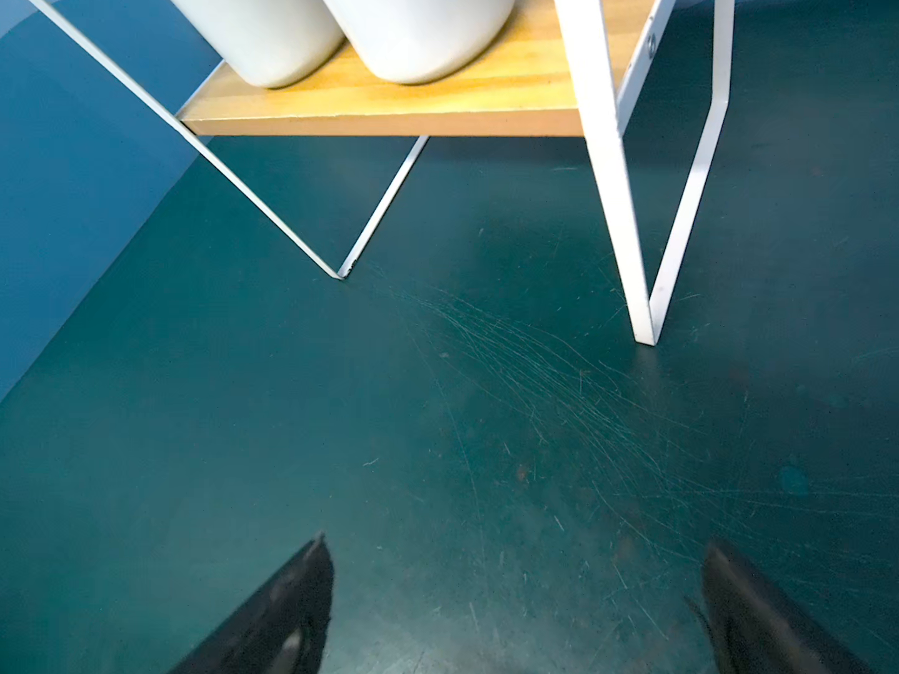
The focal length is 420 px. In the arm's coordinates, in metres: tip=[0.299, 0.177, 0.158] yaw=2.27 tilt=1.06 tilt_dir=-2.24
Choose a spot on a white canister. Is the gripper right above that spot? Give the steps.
White canister: pixel (265, 20)
Spot straight below the gripper: (605, 598)
Error right in the picture ≈ -0.115 m
Error up in the picture ≈ 0.225 m
Picture right, in the arm's axes = (cos(yaw), sin(yaw)) = (cos(2.27), sin(2.27)) = (-0.644, 0.765)
Picture up, in the arm's axes = (-sin(yaw), cos(yaw)) = (-0.765, -0.644)
Move = error right · picture right + error up · picture up = -0.115 · (-0.644, 0.765) + 0.225 · (-0.765, -0.644) = (-0.098, -0.233) m
Target = tip + move = (0.299, 0.177) + (-0.098, -0.233) = (0.201, -0.056) m
Distance to move = √((-0.098)² + (-0.233)²) = 0.253 m
Lined up (within 0.02 m)? 0.253 ≥ 0.02, so no
